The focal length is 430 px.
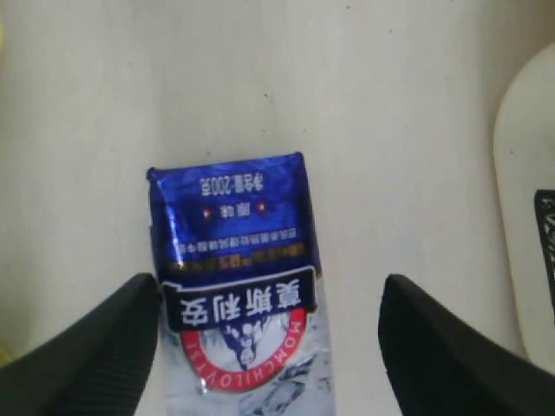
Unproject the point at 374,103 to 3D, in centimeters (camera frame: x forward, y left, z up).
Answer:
(17.3, -4.0, 3.5)

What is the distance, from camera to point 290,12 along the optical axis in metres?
0.17

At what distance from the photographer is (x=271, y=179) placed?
0.377ft

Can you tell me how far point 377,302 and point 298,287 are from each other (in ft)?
0.23

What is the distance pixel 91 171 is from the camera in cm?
15.6

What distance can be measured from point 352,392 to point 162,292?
0.327 feet

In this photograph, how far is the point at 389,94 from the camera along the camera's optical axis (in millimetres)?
174

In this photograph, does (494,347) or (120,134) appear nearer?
(494,347)

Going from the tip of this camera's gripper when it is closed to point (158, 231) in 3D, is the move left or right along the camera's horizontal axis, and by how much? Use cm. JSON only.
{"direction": "left", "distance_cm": 3.0}

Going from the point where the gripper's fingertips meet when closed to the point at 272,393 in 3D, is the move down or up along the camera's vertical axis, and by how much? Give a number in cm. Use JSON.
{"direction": "down", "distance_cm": 2.2}

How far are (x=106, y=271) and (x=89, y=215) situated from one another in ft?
0.07

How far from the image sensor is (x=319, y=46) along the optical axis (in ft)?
0.56

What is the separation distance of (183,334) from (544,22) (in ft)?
0.63

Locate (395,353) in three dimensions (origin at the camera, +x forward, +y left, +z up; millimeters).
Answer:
(105, -29, -40)

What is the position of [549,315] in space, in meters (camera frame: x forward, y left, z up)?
(0.144, -0.091, -0.042)

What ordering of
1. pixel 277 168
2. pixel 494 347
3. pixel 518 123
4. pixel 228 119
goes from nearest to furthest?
pixel 494 347, pixel 277 168, pixel 518 123, pixel 228 119

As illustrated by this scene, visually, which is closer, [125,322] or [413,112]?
[125,322]

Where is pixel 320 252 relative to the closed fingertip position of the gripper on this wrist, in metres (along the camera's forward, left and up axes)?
(0.049, -0.018, 0.007)

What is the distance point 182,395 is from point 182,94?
103 millimetres

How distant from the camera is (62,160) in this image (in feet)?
0.51

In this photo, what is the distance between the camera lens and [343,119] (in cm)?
17.1

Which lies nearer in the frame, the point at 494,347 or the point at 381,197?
the point at 494,347

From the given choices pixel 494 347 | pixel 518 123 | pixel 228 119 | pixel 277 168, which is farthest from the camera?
pixel 228 119

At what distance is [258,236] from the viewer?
11.2 cm

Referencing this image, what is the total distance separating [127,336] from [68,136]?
3.60 inches

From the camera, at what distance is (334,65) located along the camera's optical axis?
0.559 feet

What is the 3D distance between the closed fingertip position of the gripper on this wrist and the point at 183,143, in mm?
73
